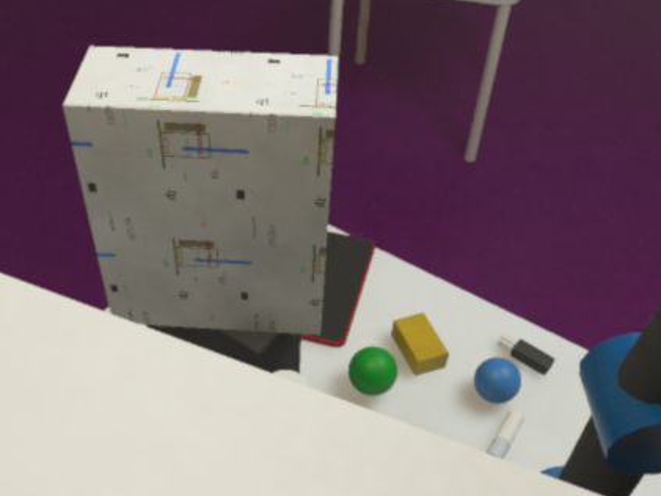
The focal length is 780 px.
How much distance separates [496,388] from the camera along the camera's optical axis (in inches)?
26.10

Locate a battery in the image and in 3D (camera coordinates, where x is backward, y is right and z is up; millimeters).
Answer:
[506,434], at (-650, 144, -153)

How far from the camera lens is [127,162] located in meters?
0.457

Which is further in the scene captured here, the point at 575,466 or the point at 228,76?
the point at 575,466

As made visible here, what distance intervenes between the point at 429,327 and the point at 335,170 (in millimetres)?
1337

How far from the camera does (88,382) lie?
312 mm

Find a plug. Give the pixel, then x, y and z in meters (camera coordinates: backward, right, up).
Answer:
(526,353), at (-0.714, 0.176, -0.095)

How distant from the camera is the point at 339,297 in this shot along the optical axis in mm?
757

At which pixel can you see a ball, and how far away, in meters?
[496, 380], 0.663 meters

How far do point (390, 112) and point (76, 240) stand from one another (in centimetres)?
94.5

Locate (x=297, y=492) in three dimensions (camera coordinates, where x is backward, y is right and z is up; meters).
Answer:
(-0.283, -0.012, -0.089)

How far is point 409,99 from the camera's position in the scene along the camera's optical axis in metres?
2.269

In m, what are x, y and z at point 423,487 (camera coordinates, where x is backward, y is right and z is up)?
(-0.288, 0.034, -0.088)

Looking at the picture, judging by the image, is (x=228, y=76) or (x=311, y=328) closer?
(x=228, y=76)

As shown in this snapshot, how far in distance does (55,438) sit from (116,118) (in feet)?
0.673

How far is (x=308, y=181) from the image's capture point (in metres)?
0.464

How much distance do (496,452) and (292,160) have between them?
323mm

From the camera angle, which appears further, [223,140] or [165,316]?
[165,316]

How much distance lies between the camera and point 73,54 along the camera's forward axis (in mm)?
2373

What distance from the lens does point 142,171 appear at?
18.17 inches
